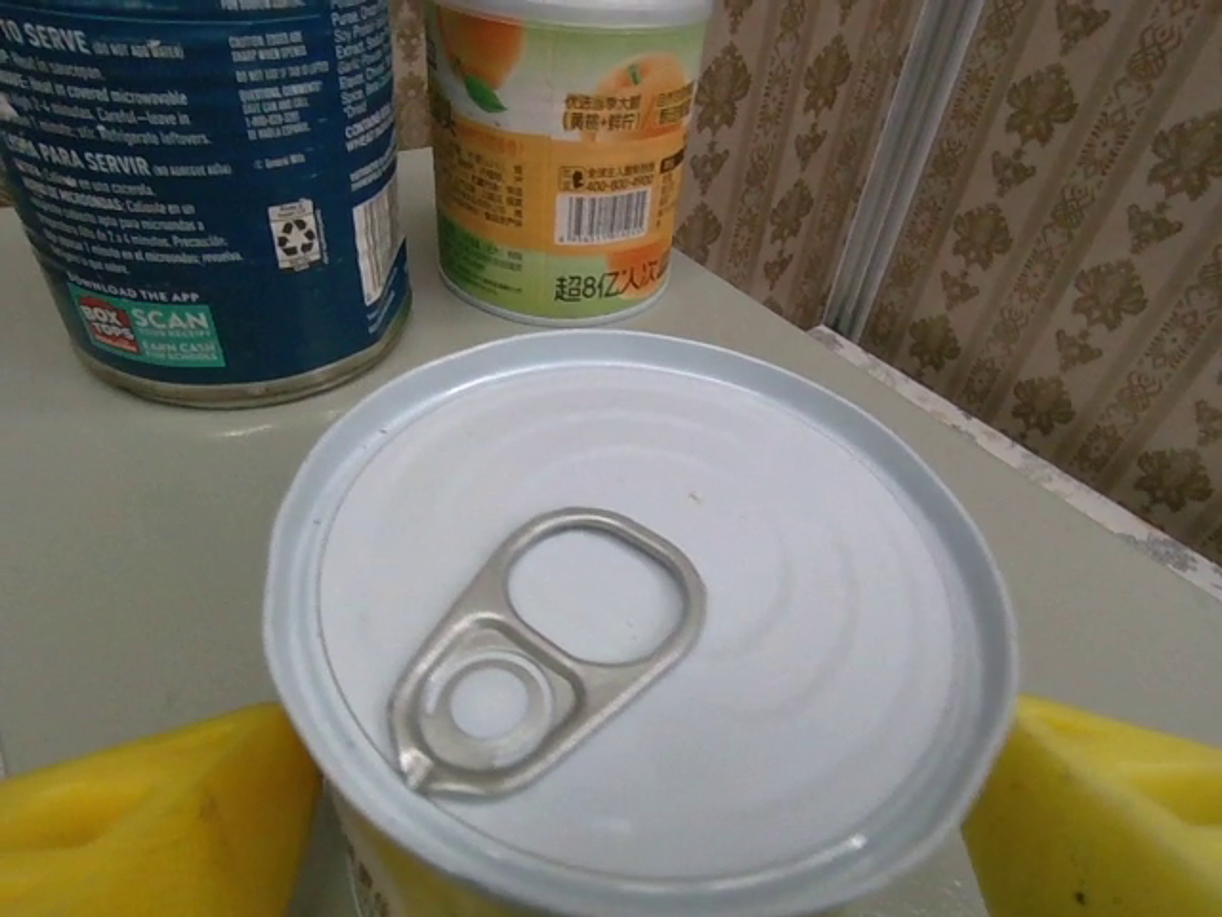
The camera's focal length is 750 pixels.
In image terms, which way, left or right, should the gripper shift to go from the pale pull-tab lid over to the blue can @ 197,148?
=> Left
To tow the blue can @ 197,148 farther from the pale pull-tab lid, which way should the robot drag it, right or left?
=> Left
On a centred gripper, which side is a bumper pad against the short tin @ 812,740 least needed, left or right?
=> Left
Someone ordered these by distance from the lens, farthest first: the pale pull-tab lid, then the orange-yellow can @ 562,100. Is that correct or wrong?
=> Wrong
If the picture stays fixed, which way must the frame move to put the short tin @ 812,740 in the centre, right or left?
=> Right
